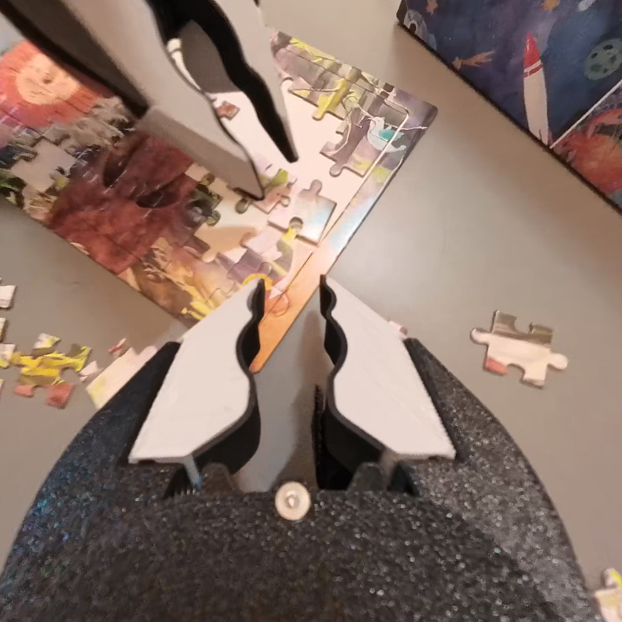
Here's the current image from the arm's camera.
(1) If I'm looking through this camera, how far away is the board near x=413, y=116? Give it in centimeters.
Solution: 20.9 cm
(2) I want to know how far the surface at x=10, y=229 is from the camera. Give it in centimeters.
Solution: 18.1 cm
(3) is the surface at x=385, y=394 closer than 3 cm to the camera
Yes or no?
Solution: no
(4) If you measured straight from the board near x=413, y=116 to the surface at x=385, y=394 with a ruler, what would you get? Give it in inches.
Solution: 8.3 in
